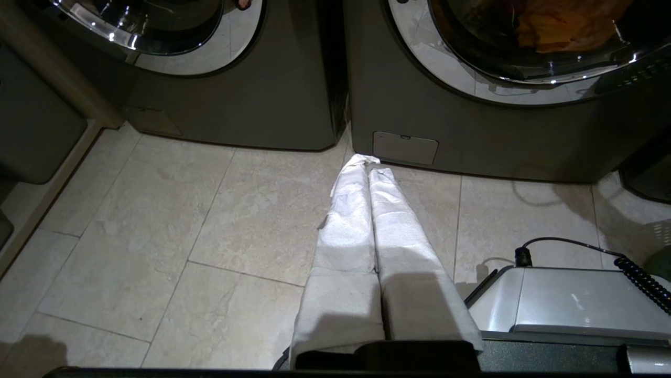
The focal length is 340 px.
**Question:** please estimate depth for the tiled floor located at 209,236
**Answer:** 1.087 m

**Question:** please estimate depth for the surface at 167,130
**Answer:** 1.250 m

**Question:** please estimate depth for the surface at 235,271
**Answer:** 1.013 m

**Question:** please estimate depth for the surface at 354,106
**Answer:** 0.883 m

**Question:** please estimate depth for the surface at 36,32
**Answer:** 1.038 m

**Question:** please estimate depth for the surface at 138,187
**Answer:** 1.237 m

